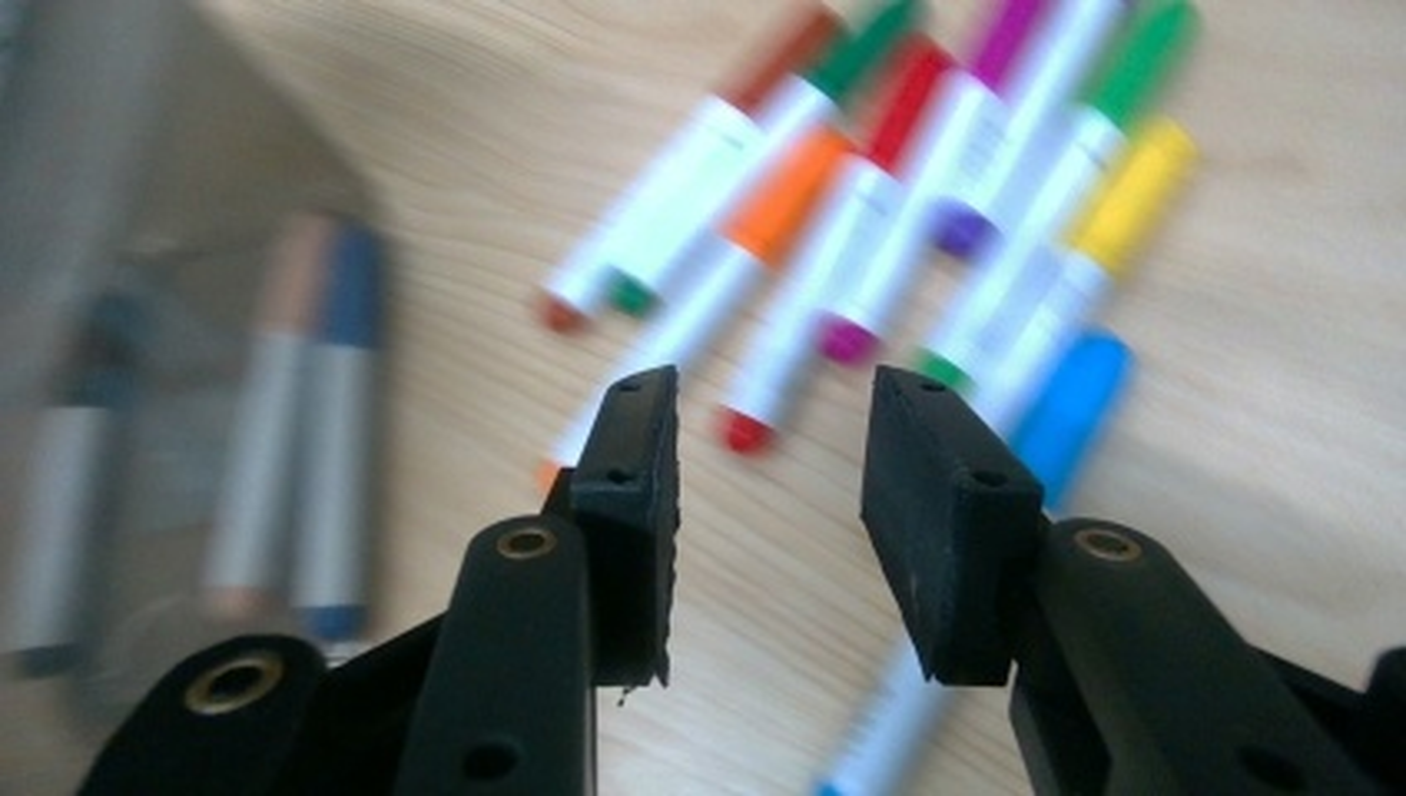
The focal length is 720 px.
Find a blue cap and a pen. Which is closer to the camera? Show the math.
Blue cap: pixel (1066, 419), depth ≈ 17.4 cm
Pen: pixel (333, 495), depth ≈ 21.7 cm
Comparison: 17.4 < 21.7
Closer: blue cap
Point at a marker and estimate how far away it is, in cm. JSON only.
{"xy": [704, 150], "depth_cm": 22.2}
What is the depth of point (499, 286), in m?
0.24
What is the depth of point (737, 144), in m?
0.22
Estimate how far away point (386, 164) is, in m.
0.27
